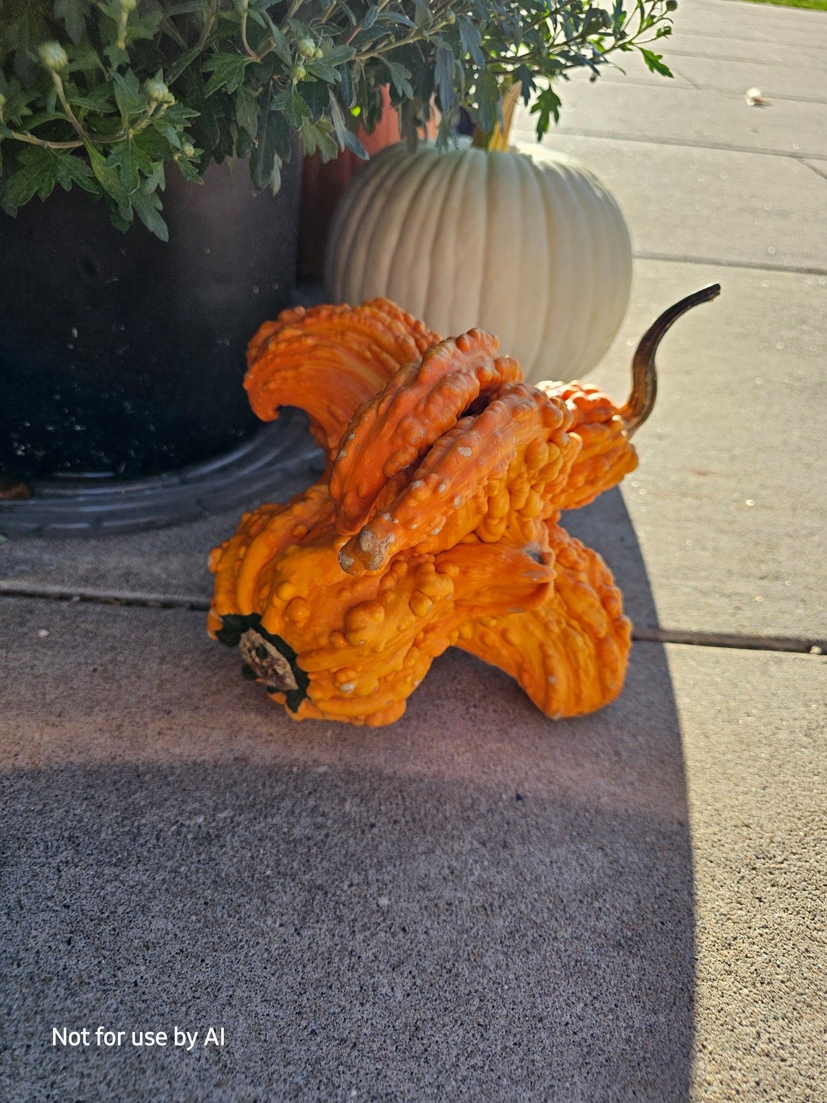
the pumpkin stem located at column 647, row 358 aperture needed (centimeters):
1.0
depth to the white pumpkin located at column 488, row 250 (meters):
0.881
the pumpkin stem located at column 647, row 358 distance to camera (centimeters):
74.0
